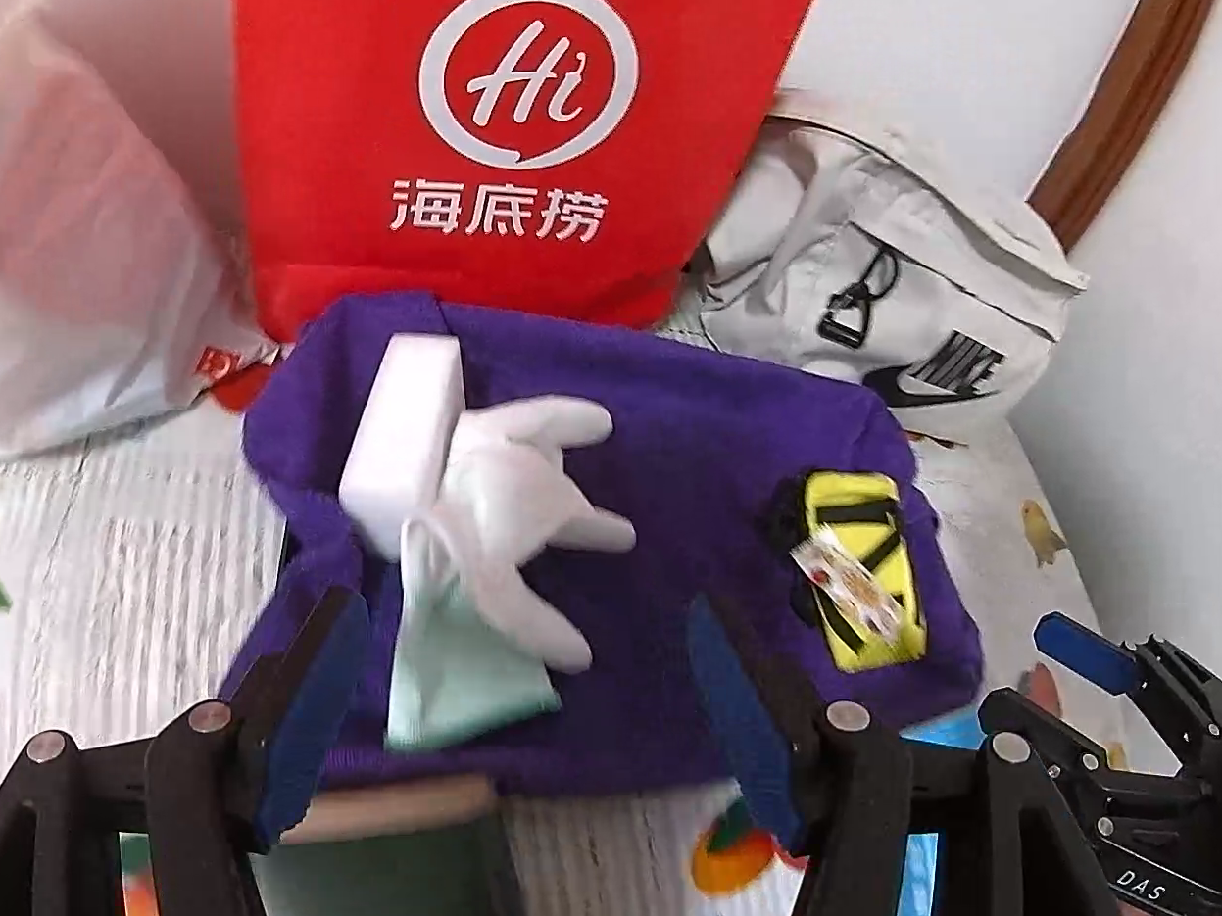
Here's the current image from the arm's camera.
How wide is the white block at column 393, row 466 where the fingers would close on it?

36mm

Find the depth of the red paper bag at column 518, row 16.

179mm

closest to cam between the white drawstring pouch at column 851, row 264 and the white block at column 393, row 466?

The white block

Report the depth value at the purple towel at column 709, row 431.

325mm

